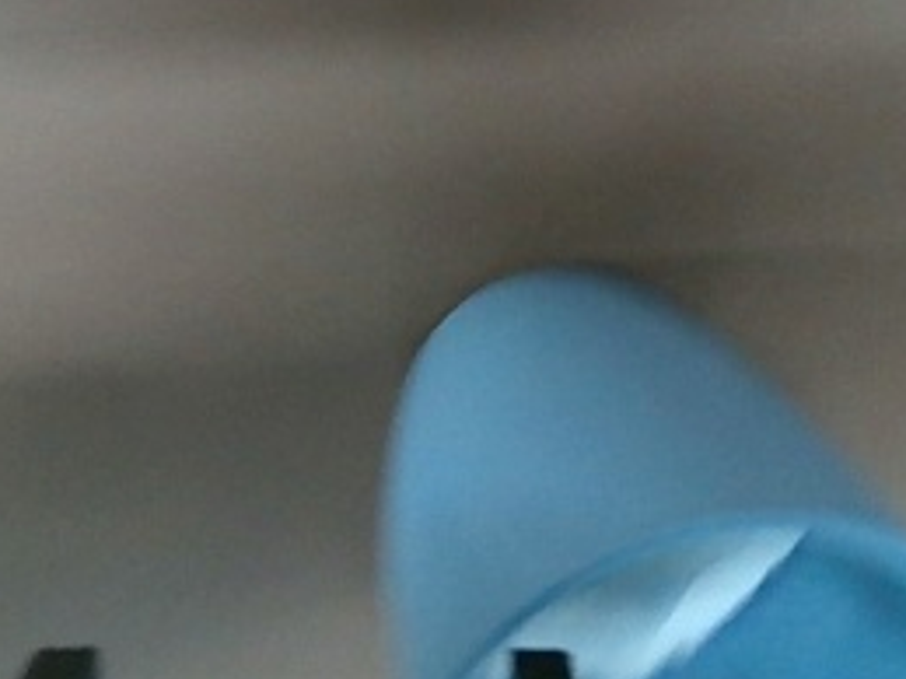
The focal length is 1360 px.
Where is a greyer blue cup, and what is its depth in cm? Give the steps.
Position in the image: (610, 498)
Opposite edges: (393, 642), (904, 526)
Size in pixels = sqrt((904 - 393)**2 + (642 - 526)**2) = 524 px
Real size ~ 7.1 cm
Distance = focal length * real size / size in pixels = 1360 * 7.1 / 524 = 18.4 cm
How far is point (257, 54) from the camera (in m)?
0.24
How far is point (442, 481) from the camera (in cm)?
20.5
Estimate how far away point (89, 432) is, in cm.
26.3
